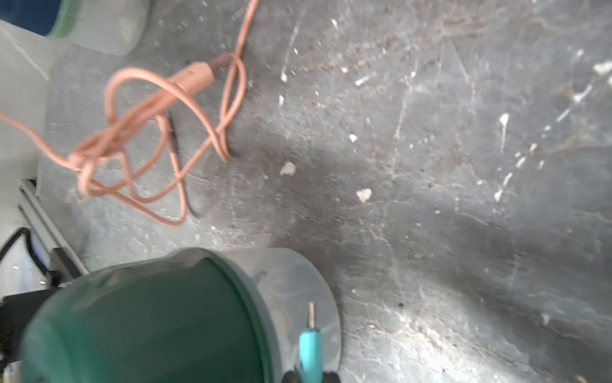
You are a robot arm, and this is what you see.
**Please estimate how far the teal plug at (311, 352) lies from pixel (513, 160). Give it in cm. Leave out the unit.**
9.9

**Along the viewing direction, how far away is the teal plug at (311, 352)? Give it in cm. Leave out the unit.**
8.7

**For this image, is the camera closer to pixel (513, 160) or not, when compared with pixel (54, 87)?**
yes

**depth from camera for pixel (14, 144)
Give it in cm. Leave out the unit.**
54.0

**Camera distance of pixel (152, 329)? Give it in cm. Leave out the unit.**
10.3

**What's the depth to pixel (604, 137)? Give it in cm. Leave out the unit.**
10.4

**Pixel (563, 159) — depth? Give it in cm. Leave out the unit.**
11.1

